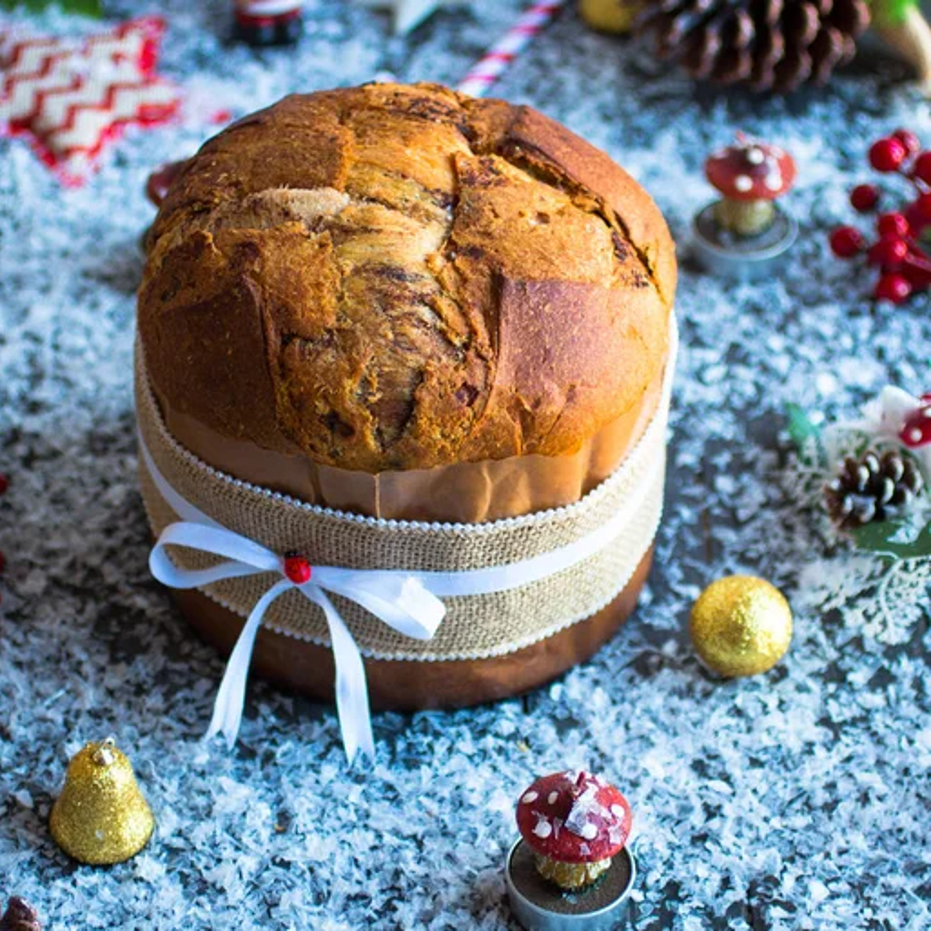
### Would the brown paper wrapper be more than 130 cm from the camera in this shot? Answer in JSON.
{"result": false}

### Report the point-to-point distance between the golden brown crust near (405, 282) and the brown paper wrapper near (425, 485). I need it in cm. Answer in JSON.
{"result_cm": 6.0}

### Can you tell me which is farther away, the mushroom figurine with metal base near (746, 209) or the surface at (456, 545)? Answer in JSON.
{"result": "mushroom figurine with metal base near (746, 209)"}

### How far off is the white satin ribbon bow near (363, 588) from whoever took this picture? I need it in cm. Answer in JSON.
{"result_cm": 68.1}

